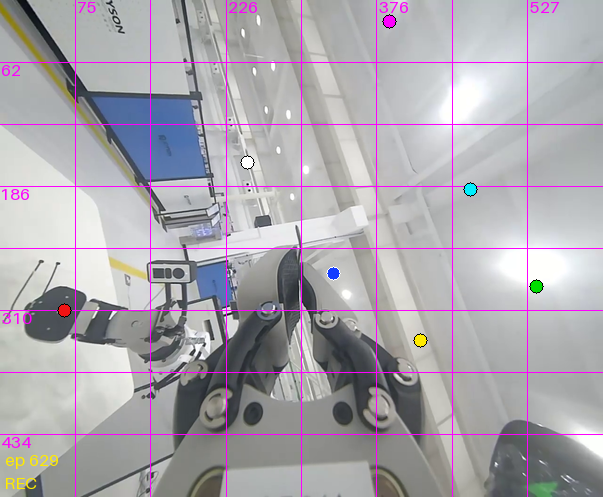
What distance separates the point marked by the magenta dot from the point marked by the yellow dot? approx. 3.99 m
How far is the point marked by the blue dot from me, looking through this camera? approx. 4.14 m
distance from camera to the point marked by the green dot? approx. 1.76 m
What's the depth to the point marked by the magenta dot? approx. 2.44 m
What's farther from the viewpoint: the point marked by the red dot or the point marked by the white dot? the point marked by the white dot
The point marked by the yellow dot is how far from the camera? approx. 2.83 m
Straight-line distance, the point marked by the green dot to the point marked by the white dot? approx. 5.39 m
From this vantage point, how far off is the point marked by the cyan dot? approx. 2.13 m
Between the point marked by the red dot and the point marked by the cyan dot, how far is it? approx. 2.87 m
